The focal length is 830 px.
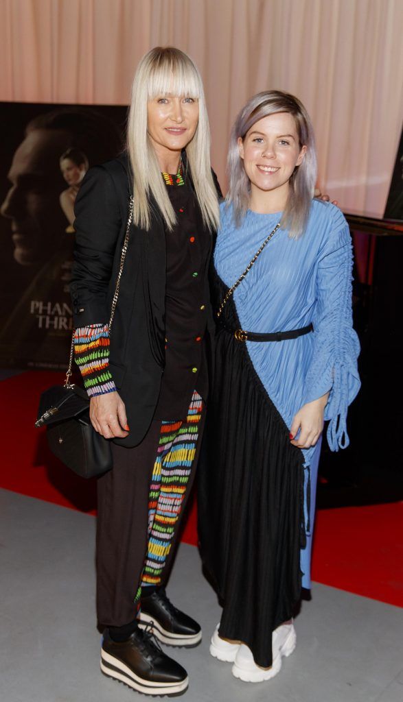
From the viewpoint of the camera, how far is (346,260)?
221 centimetres

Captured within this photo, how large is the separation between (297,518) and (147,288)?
31.7 inches

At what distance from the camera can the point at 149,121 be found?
2.14 m

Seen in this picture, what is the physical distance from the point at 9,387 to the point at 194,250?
10.1 ft

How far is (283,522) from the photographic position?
2395mm

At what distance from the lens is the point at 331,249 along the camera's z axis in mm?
2178

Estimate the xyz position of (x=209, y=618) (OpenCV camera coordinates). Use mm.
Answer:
(27, 895, 2766)

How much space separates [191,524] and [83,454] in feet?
4.45

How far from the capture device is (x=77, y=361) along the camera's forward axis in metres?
2.17

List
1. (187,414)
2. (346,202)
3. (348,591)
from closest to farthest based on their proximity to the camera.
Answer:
(187,414)
(348,591)
(346,202)

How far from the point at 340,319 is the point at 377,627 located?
1151 millimetres

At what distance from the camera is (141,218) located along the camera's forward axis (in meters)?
2.10

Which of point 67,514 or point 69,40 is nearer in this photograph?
point 67,514

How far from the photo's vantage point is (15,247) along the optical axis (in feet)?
17.1

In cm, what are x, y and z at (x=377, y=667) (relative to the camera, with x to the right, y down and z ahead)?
(54, 97, 253)

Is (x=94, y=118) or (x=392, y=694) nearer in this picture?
(x=392, y=694)

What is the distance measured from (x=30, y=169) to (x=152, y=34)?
118cm

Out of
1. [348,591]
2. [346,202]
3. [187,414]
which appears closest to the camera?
[187,414]

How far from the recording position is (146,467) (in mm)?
2312

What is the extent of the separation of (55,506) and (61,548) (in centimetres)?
39

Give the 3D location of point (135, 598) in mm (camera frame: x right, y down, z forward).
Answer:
(-191, 717, 2400)

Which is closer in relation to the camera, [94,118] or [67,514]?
[67,514]

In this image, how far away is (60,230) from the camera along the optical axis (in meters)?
5.14
